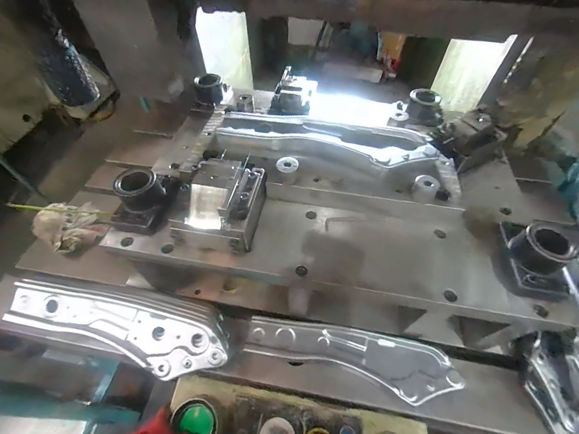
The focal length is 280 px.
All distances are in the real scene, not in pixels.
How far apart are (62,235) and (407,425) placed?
90.9cm

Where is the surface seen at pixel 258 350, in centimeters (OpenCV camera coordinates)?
(-6.4, 28.2, 59.4)

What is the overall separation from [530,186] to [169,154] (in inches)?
47.23

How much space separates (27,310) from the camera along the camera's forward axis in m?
0.556

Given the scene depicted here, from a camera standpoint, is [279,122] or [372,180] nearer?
[372,180]

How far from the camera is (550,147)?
4.271 ft

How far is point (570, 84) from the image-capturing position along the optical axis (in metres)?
0.783

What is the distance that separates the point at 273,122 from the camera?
61.4 centimetres

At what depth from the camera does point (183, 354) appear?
514 mm

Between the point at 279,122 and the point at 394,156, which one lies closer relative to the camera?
the point at 394,156

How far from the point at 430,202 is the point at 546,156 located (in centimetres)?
131.7

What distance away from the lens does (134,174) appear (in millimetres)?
511

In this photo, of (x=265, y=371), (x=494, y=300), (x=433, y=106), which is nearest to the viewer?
(x=494, y=300)

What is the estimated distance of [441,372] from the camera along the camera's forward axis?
557 mm

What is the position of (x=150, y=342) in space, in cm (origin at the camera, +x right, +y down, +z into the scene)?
(-25.6, 23.2, 52.3)

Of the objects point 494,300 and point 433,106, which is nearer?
point 494,300

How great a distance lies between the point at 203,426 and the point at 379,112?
856 mm

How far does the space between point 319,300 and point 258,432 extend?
0.891 ft

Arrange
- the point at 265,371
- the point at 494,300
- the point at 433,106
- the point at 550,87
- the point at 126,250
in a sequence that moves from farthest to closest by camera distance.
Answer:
the point at 550,87 → the point at 433,106 → the point at 265,371 → the point at 126,250 → the point at 494,300

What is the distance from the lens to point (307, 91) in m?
0.678

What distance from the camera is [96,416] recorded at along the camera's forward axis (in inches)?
35.66

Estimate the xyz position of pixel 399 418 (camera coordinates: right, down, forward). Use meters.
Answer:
(0.217, 0.395, 0.546)

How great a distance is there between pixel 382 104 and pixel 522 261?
52.9 centimetres
